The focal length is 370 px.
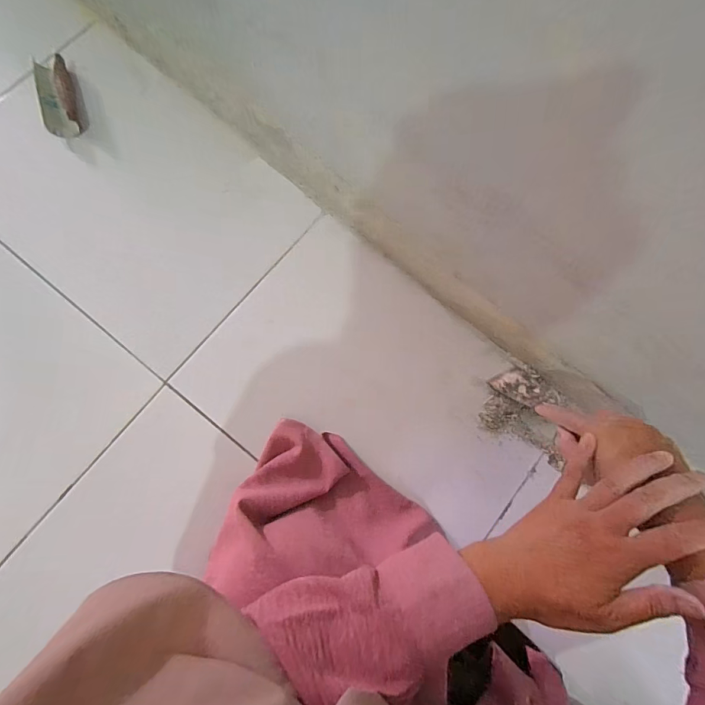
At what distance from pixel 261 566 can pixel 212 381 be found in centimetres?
21.3

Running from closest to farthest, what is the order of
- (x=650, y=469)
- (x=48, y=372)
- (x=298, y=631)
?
(x=298, y=631) → (x=650, y=469) → (x=48, y=372)

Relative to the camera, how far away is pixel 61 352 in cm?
54.6

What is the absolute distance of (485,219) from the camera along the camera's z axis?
293 mm

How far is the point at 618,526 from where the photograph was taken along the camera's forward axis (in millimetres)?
265

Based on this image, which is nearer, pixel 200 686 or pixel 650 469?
pixel 200 686

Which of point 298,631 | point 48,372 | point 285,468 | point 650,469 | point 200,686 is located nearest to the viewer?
point 200,686

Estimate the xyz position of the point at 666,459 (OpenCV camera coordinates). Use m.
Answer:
(0.238, 0.081, 0.279)

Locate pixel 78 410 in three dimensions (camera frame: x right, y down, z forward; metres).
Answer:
(-0.443, 0.094, 0.598)

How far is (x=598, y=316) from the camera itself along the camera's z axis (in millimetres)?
294

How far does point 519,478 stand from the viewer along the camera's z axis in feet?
1.466

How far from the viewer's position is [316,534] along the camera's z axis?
1.169ft

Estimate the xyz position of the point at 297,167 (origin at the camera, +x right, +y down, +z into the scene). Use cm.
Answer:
(-6.7, -22.5, 44.5)

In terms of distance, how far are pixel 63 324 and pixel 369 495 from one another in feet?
1.645

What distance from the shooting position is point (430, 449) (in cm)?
44.4

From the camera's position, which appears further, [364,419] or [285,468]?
[364,419]

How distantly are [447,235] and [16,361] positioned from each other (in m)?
0.595

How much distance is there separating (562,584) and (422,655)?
0.109 metres

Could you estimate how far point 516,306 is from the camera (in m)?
0.368

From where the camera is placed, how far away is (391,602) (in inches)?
10.57

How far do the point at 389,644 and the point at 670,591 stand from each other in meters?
0.188

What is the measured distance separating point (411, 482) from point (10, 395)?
56.9 cm

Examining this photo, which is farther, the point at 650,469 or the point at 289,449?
the point at 289,449
